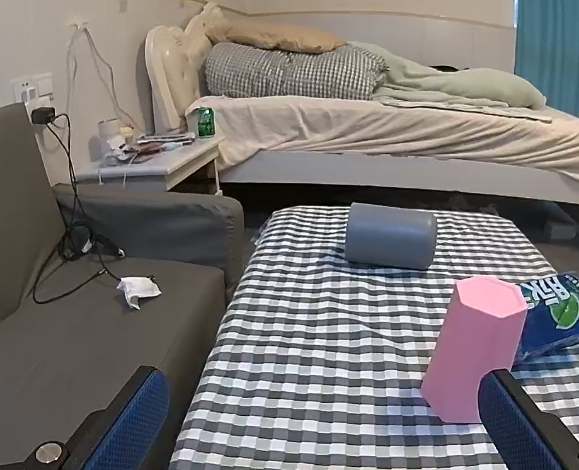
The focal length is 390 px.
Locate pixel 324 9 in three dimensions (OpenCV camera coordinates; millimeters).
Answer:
(232, -1753, 2640)

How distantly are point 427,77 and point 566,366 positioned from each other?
76.23 inches

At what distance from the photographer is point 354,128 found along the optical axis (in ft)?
4.96

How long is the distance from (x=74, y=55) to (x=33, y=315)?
889mm

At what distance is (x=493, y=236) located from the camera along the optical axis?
526 millimetres

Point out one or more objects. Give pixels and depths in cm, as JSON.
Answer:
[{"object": "grey cup", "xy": [390, 235], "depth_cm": 42.4}, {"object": "bed", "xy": [400, 127], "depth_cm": 146.7}, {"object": "checked table", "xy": [337, 461], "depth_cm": 22.1}, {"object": "pink hexagonal cup", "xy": [469, 348], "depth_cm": 22.3}]

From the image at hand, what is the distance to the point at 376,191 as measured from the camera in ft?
6.08

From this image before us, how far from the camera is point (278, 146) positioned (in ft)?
5.16

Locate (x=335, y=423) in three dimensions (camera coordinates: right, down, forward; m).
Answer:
(0.031, 0.133, 0.251)

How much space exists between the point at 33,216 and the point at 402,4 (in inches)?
111.30

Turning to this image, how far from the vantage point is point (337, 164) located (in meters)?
1.54

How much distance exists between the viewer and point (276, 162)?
1.58 m

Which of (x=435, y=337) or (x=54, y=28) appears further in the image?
(x=54, y=28)

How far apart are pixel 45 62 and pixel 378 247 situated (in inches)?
46.12

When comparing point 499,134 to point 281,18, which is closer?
point 499,134

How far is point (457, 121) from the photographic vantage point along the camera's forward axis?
4.618 feet

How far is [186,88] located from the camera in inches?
64.52

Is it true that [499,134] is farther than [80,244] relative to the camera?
Yes
